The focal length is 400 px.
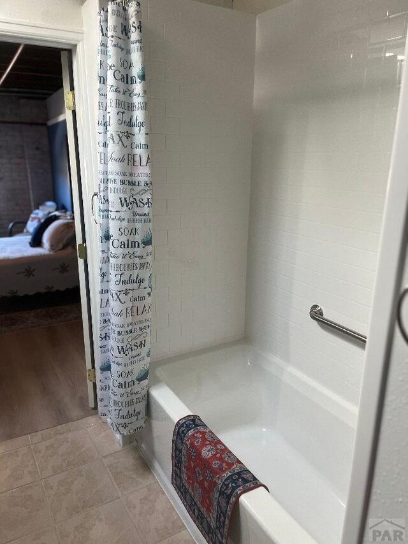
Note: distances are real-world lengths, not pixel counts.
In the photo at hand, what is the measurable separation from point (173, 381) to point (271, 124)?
1.49 metres

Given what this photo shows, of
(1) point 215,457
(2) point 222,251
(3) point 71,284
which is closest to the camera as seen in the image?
(1) point 215,457

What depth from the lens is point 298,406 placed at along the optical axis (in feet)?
6.77

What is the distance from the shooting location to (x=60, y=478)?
81.0 inches

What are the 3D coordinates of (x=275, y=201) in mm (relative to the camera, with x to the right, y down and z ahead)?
(389, -382, 2178)

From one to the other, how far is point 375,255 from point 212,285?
3.21 feet

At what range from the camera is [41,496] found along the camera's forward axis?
195 cm

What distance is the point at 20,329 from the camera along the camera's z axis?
3.69m

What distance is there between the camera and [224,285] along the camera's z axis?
2422 millimetres

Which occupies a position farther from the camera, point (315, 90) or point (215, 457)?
point (315, 90)

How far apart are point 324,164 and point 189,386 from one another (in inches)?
53.5

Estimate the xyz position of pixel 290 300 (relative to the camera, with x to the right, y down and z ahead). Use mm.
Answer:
(468, 154, 2176)

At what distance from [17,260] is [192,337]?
99.9 inches

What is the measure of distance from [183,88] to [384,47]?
0.93 meters

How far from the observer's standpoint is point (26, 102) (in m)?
6.04

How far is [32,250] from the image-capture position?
4367 mm

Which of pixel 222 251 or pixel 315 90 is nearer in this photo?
pixel 315 90

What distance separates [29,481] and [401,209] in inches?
86.4

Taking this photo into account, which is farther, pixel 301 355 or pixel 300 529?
pixel 301 355

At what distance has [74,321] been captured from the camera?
387cm

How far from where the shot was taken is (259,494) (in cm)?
138

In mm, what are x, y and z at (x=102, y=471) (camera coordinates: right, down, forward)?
(-530, 1045, 2105)

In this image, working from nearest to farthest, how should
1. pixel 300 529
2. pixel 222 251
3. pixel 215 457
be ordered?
pixel 300 529 → pixel 215 457 → pixel 222 251
